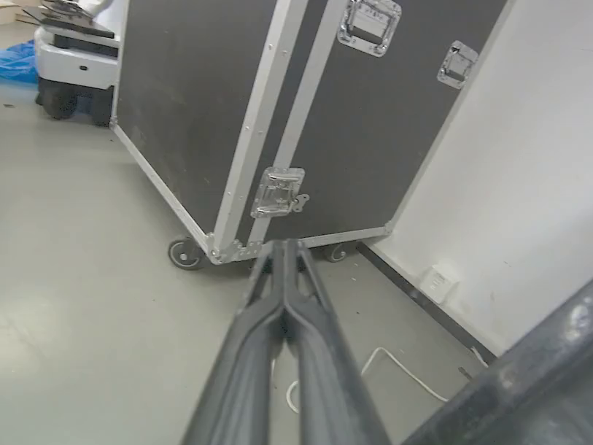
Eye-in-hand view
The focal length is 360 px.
Comparing the black flight case seen at <262, 85> and the point at <187, 133>, the smaller distance from the camera belongs to the black flight case seen at <262, 85>.
Measured in 3D, the distance from the black flight case seen at <262, 85> to the point at <187, 133> is 30 centimetres.
Measured from the camera, the point at <36, 407> is 59 centimetres away.
The point at <383, 301> lies at roughly 121 centimetres from the camera.
Going straight from the point at <383, 301> to the point at <97, 380> covers 87 centimetres.
In the real scene, the point at <103, 233> and the point at <389, 274> are separated by 100 centimetres, point to point.
The range from the camera to the point at <480, 310> is 112 centimetres.
The distance of the point at <480, 310> from the point at <36, 407> is about 116 centimetres.
